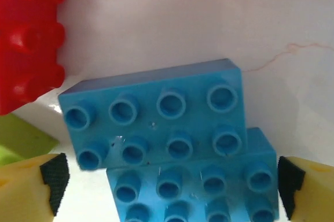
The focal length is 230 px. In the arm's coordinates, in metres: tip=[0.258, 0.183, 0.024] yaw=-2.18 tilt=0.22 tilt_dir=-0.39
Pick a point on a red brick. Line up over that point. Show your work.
Red brick: at (20, 27)
Where the gripper would land: (172, 166)
Gap right in the image ~ -0.044 m
Gap up in the image ~ 0.056 m
Image right, in the arm's axes = (cos(yaw), sin(yaw)) = (cos(-2.18), sin(-2.18)) = (-0.572, -0.820)
Image up, in the arm's axes = (-sin(yaw), cos(yaw)) = (0.820, -0.572)
Move = gap right * image right + gap up * image up = -0.044 * (-0.572, -0.820) + 0.056 * (0.820, -0.572) = (0.071, 0.004) m
Target = tip + move = (0.258, 0.183) + (0.071, 0.004) = (0.329, 0.187) m
Distance to move = sqrt(0.071**2 + 0.004**2) = 0.071 m
Lined up already (within 0.02 m)? 0.071 >= 0.02, so no
